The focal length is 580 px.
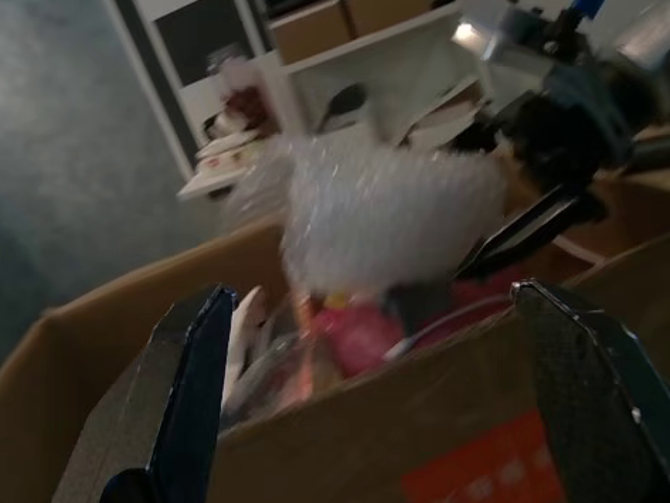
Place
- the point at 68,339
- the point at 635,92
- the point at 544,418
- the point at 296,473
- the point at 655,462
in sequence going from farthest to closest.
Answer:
the point at 68,339 → the point at 635,92 → the point at 296,473 → the point at 544,418 → the point at 655,462

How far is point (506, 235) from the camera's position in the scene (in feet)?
0.995

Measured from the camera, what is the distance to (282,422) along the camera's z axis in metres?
0.230

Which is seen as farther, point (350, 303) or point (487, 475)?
point (350, 303)

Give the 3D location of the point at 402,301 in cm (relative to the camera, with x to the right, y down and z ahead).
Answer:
(3.8, 2.8, 32.8)

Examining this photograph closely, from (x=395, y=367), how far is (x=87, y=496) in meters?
0.174

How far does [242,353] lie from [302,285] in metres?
0.105

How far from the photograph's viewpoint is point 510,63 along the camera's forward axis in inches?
11.08

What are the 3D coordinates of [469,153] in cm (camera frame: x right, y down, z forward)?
(8.2, -6.0, 35.2)

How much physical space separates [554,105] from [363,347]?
17.0 cm

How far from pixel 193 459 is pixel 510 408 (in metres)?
0.199

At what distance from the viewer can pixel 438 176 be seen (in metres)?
0.312

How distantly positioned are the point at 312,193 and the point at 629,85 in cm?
17.8

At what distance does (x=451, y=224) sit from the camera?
317mm

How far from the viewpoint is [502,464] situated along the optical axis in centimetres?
26.0

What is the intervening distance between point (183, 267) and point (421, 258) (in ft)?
0.748

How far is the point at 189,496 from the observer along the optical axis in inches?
2.98

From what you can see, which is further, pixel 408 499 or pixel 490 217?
pixel 490 217

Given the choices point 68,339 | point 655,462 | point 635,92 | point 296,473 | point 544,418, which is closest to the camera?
point 655,462

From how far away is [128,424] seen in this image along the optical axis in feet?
0.229

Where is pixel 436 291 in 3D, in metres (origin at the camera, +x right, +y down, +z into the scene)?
(0.058, 0.022, 0.331)

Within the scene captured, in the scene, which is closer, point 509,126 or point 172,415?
point 172,415

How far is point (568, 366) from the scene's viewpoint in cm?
8.9
